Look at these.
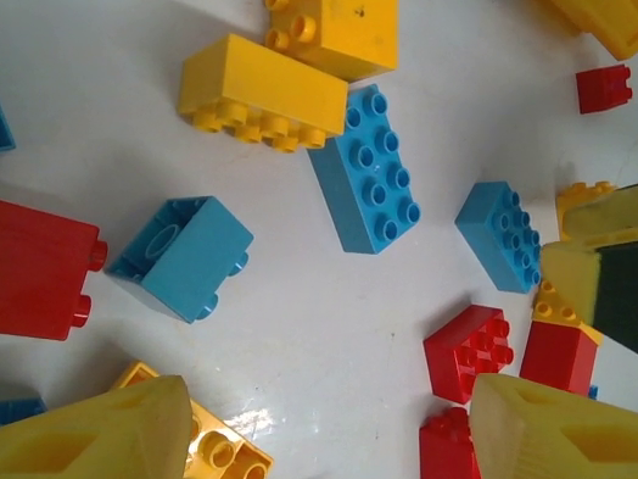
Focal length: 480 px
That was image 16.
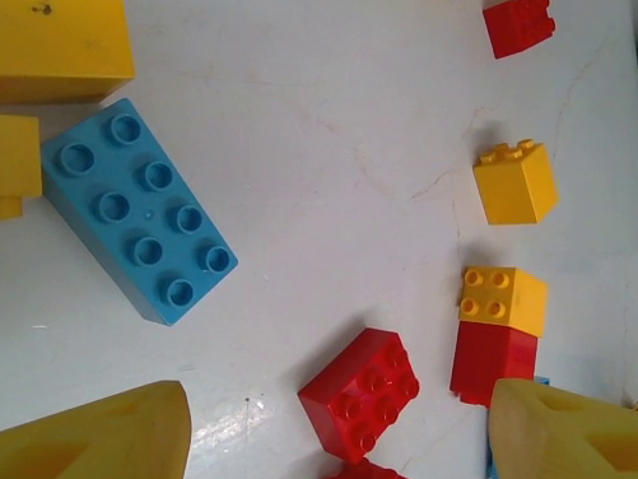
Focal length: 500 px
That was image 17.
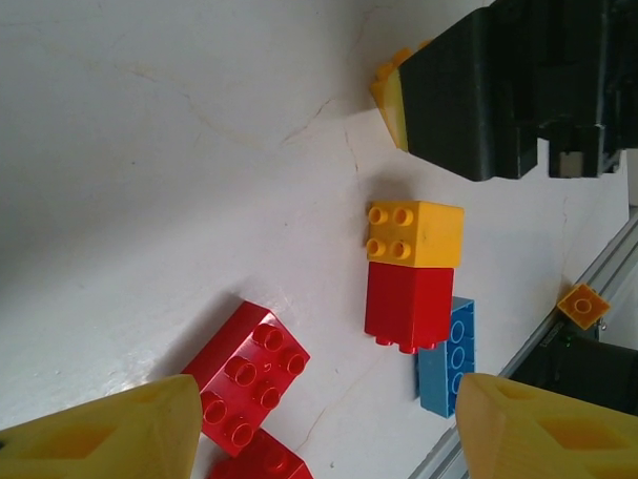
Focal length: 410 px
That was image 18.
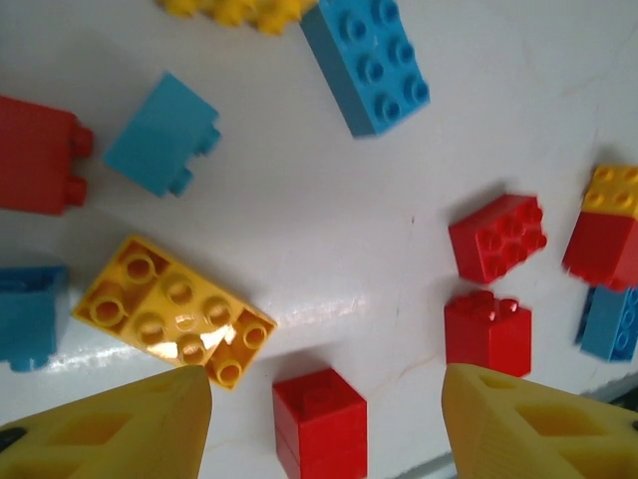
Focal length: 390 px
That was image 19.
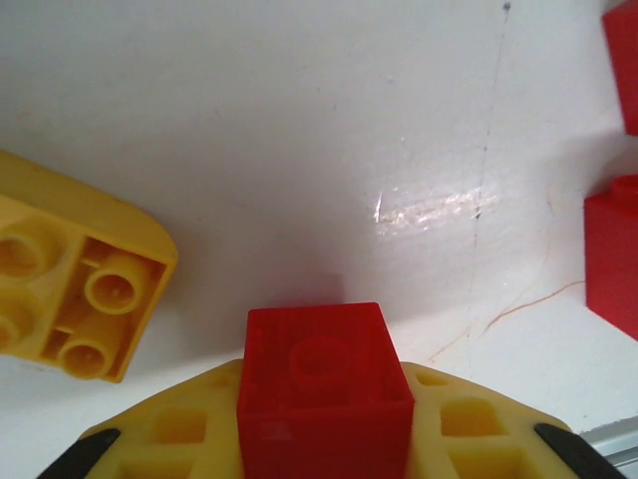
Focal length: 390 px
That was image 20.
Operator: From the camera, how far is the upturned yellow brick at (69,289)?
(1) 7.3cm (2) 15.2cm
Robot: 1
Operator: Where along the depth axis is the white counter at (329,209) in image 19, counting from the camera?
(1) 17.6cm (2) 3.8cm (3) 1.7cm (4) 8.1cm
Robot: 1
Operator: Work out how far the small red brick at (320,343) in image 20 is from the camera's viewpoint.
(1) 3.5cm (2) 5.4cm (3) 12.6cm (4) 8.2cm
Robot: 4
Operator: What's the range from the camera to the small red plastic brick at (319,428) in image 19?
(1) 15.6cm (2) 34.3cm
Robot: 1
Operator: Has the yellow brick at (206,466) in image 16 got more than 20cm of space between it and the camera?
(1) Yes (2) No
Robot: 2
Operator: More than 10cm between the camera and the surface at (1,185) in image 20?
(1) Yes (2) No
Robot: 2
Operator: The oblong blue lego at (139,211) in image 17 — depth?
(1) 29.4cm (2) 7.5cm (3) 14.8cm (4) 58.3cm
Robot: 3
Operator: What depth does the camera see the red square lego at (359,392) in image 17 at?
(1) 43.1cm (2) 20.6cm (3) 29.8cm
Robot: 2
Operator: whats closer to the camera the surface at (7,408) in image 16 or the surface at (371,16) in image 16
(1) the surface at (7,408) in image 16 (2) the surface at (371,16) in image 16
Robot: 1
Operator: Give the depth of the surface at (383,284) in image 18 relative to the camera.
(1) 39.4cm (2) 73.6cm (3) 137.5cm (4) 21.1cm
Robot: 4
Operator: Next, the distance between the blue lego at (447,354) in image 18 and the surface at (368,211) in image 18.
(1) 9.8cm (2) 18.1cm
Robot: 1
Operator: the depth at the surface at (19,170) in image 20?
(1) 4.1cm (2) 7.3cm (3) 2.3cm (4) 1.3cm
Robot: 2
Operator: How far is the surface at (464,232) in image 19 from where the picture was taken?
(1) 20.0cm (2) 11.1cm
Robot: 1
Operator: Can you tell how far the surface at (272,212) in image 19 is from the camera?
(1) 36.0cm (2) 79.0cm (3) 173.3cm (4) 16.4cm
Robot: 4
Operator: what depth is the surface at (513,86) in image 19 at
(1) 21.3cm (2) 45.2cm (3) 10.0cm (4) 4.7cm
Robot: 1
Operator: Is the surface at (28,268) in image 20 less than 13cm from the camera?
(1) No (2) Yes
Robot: 2
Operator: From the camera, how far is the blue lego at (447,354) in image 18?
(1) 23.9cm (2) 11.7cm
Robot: 1
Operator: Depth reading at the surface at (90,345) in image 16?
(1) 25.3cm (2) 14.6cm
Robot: 2
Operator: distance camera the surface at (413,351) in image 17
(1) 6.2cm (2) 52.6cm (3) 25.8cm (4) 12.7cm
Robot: 3
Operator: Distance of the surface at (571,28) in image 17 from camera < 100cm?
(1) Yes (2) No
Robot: 1
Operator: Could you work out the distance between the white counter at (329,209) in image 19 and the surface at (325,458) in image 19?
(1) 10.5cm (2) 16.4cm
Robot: 1
